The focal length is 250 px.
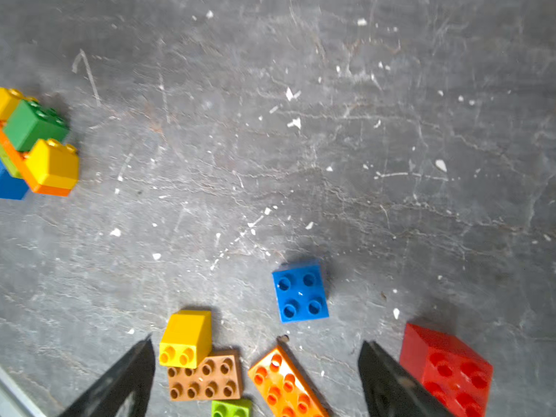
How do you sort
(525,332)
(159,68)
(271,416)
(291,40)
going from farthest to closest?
(159,68) > (291,40) > (271,416) > (525,332)

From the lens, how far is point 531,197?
0.180 m

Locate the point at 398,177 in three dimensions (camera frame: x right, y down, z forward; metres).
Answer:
(0.090, -0.022, 0.196)

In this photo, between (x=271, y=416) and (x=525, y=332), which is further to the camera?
(x=271, y=416)

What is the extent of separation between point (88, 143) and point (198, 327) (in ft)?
0.722

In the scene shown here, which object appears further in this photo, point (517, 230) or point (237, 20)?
point (237, 20)

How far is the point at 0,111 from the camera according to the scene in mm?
235

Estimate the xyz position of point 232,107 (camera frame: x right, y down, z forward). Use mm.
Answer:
(-44, -87, 226)

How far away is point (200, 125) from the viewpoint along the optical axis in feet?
0.757

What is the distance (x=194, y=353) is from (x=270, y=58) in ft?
0.786

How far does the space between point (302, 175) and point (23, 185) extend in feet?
1.008

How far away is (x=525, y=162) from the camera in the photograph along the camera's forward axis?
18.3cm

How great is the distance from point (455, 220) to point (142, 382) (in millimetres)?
208

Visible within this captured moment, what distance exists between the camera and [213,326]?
21.0 cm

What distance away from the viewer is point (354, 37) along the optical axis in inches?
8.35

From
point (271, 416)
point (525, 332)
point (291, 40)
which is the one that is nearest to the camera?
point (525, 332)

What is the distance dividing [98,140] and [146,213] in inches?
3.92

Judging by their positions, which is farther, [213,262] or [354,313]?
[213,262]

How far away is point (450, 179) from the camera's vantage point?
0.189 m

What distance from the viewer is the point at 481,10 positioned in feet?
0.646

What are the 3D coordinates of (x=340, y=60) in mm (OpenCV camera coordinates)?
(50, -115, 212)

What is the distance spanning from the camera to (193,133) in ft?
0.758

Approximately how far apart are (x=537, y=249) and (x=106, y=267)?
1.153 ft
